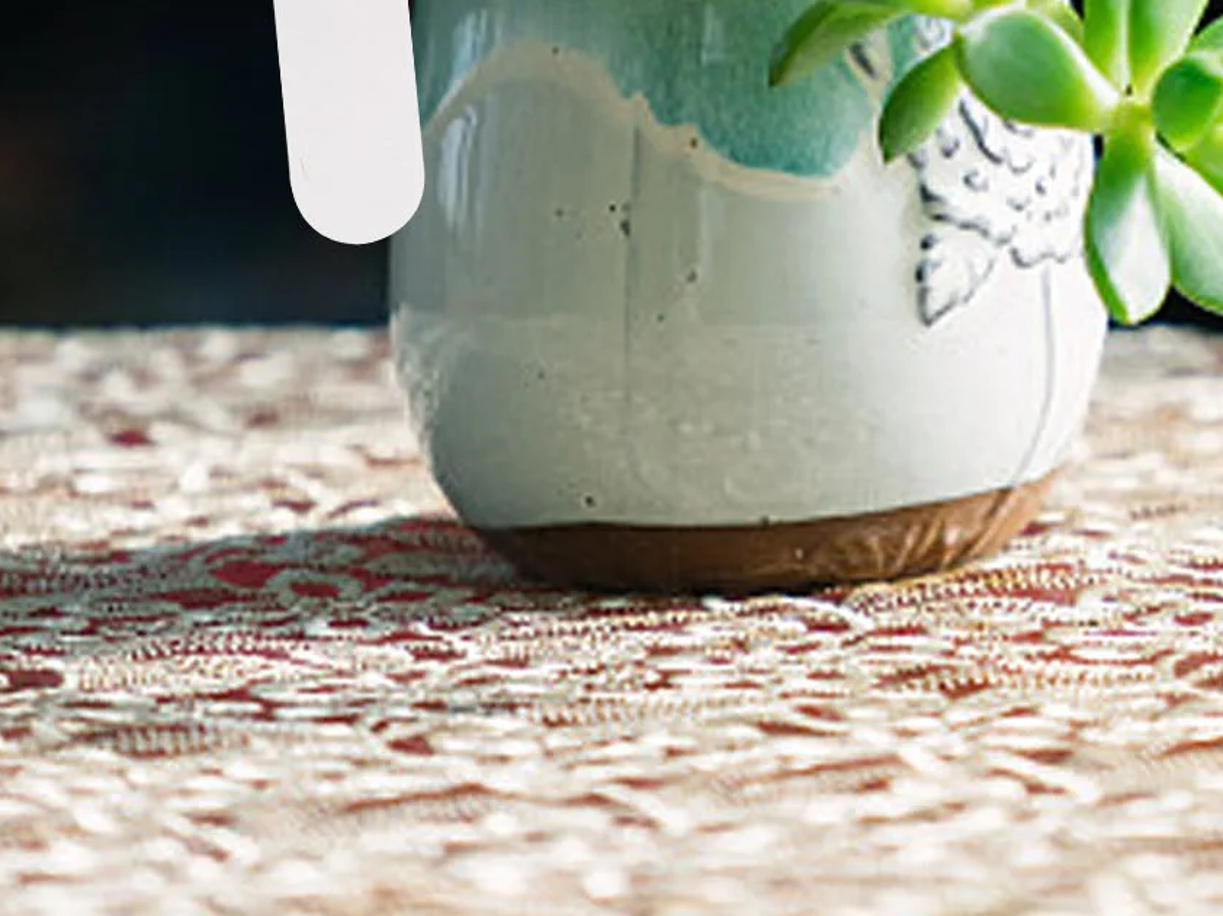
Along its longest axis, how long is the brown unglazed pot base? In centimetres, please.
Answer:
5.8 centimetres
